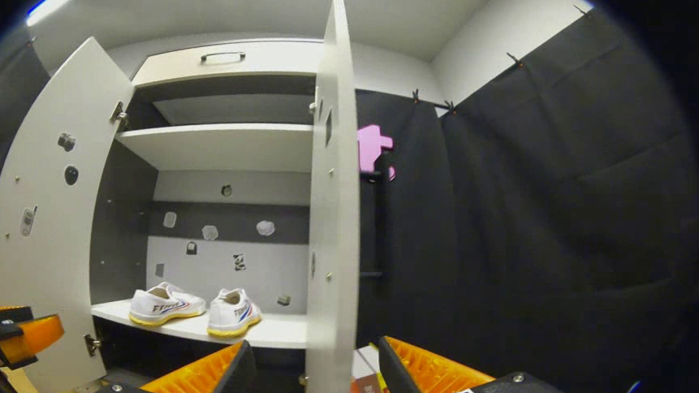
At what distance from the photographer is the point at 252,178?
72.6 cm

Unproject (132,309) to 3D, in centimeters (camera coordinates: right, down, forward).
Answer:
(-38.5, 22.5, 30.1)

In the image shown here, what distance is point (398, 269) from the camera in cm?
92.1

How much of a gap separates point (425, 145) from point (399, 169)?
210 mm

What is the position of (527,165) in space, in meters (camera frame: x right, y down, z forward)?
(0.659, -0.146, 0.784)

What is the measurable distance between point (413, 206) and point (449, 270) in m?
0.33

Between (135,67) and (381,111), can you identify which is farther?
(381,111)

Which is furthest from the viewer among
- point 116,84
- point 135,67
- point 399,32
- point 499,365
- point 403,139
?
point 399,32

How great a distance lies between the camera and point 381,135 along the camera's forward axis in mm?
1120

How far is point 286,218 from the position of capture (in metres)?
0.71

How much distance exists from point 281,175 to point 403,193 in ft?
1.68

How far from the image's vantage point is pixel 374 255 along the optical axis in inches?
36.62

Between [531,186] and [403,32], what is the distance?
6.444ft

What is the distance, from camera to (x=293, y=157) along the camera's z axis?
25.98 inches

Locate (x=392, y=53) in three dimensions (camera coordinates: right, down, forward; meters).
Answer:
(0.447, -1.498, 2.049)

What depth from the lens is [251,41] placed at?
560mm

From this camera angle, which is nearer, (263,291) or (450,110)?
(263,291)

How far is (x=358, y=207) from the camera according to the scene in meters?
0.19

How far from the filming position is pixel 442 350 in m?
0.82

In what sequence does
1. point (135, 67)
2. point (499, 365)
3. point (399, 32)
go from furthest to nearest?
point (399, 32)
point (499, 365)
point (135, 67)

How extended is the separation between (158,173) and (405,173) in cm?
92.2

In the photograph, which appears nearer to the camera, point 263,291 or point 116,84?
point 116,84

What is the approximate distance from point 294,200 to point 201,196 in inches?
10.96
